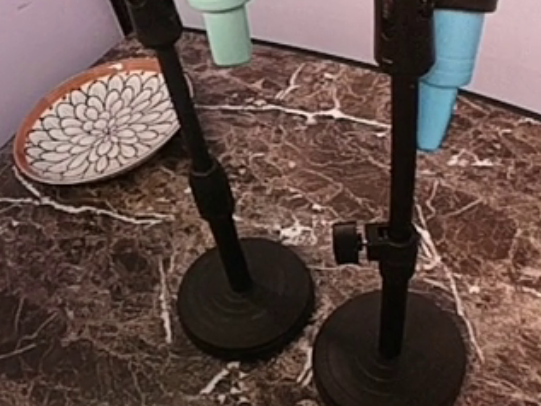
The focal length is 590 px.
distance camera to the spot at (427, 52) - 21 cm
the spot at (5, 26) camera distance - 68 cm
the spot at (113, 84) camera distance - 67 cm
camera-to-spot at (205, 72) distance - 69 cm
the spot at (318, 255)/the spot at (156, 176) closer to camera - The spot at (318, 255)
the spot at (378, 118) depth value - 59 cm
est. distance the spot at (378, 118) to the spot at (113, 84) - 31 cm
